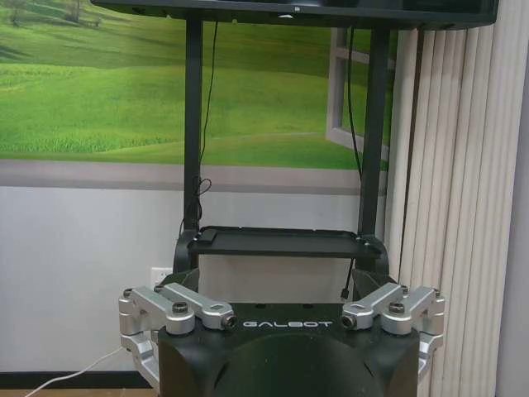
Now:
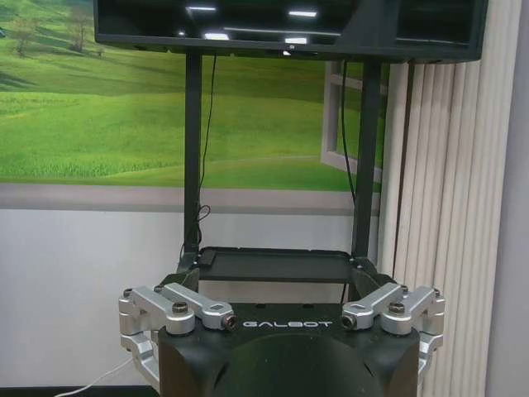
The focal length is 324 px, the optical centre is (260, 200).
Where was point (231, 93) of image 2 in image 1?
[233, 67]
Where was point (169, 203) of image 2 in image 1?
[169, 181]
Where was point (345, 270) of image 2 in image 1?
[351, 248]
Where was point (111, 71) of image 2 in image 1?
[109, 43]
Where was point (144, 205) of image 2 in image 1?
[142, 183]
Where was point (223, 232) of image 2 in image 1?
[224, 212]
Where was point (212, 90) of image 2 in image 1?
[213, 62]
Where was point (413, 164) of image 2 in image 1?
[423, 138]
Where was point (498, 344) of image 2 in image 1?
[511, 328]
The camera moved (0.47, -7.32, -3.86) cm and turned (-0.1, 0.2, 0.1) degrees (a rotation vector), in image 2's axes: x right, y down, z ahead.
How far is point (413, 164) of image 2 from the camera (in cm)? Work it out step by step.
In image 1: (423, 138)
Lens distortion: small
Without the rotation = (423, 138) rotated by (0.1, -0.2, -0.1) degrees = (422, 137)
Disparity in y = 137 - 164 = -27 px
Pixels from centre = 137 - 200 = -63 px
Depth = (focal length · move down - pixels from centre · move ahead) / disparity = (324 · (-7.32) - (-63) · (-3.86)) / (-27) = (-2371.68 - 243.18) / (-27) = -2614.86 / (-27) = 96.8 cm
